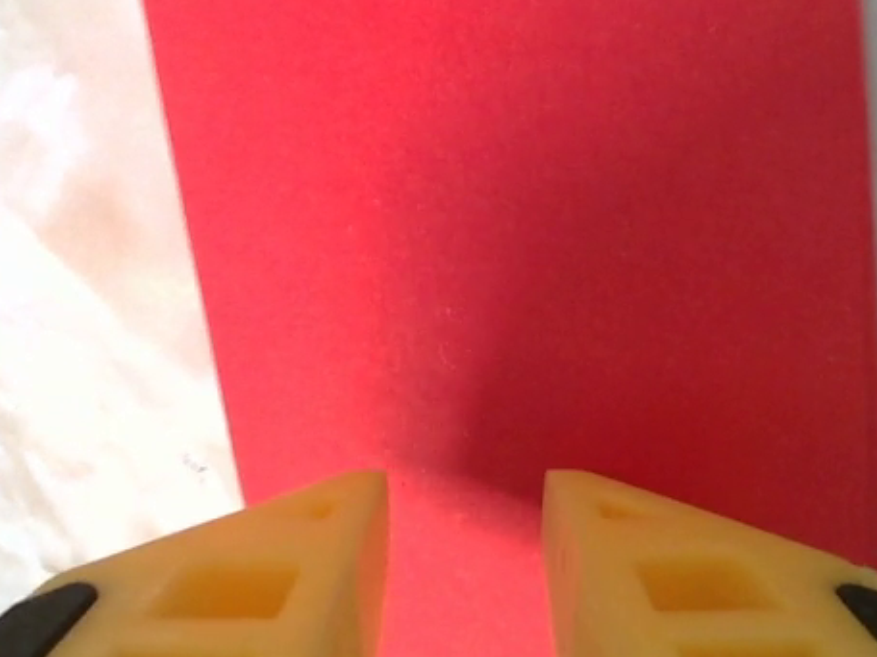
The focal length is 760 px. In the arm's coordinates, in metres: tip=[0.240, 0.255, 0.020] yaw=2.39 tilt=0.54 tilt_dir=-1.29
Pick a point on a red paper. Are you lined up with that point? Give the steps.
Red paper: at (504, 18)
Where the gripper would land: (507, 463)
Offset right in the image ≈ 0.000 m
Offset up in the image ≈ 0.059 m
Image right, in the arm's axes = (cos(yaw), sin(yaw)) = (cos(2.39), sin(2.39)) = (-0.731, 0.683)
Image up, in the arm's axes = (-sin(yaw), cos(yaw)) = (-0.683, -0.731)
Move = offset right * image right + offset up * image up = 0.000 * (-0.731, 0.683) + 0.059 * (-0.683, -0.731) = (-0.040, -0.043) m
Goal = tip + move = (0.240, 0.255) + (-0.040, -0.043) = (0.200, 0.212) m
Distance to move = sqrt((-0.040)^2 + (-0.043)^2) = 0.059 m
Lined up (within 0.02 m)? 0.059 >= 0.02, so no
